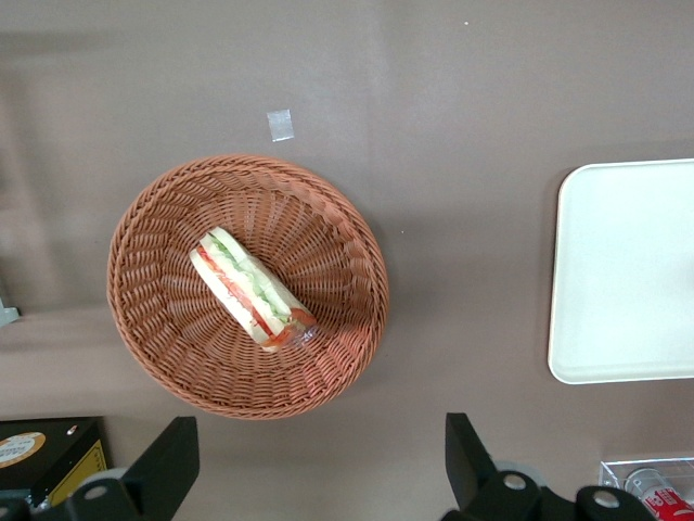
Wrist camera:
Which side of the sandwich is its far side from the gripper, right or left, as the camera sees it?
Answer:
Left.
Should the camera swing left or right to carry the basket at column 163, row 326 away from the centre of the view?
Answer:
Right.
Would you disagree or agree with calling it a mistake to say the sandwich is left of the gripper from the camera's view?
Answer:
Disagree.
